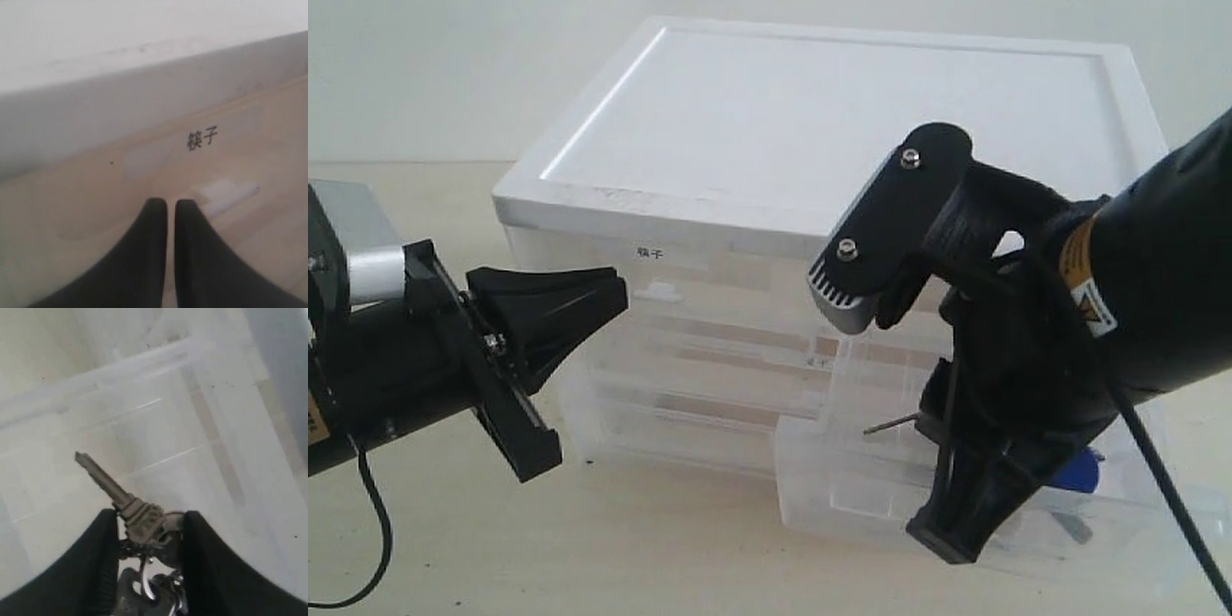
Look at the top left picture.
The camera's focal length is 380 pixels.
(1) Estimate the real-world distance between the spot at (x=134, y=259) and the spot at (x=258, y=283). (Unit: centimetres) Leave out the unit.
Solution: 2.5
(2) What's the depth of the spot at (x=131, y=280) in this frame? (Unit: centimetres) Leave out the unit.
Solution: 7.1
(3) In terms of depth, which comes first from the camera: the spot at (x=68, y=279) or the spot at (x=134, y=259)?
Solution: spot at (x=134, y=259)
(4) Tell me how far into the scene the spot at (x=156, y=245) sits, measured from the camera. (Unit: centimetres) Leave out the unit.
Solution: 8.8
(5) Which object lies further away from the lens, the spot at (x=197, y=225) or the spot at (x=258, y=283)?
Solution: spot at (x=197, y=225)
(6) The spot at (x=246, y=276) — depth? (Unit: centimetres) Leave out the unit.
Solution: 7.3
